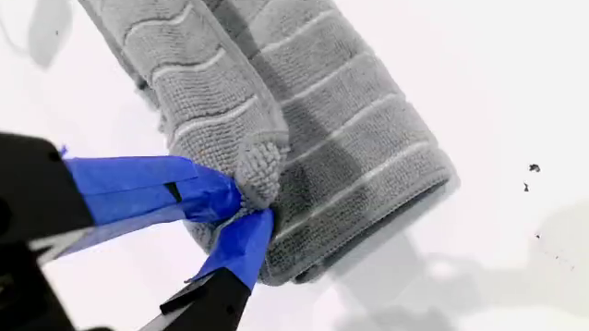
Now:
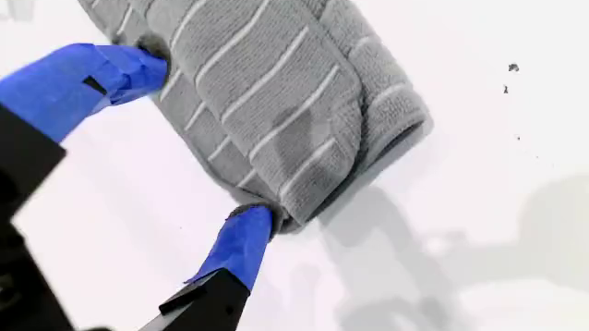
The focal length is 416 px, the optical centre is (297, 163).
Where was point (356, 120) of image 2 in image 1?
moved
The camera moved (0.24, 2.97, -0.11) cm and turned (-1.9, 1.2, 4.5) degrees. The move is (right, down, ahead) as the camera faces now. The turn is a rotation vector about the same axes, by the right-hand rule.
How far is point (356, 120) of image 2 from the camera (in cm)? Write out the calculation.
Same point in image 1: it moved, so can't triangulate
Depth by eye: about 18.4 cm
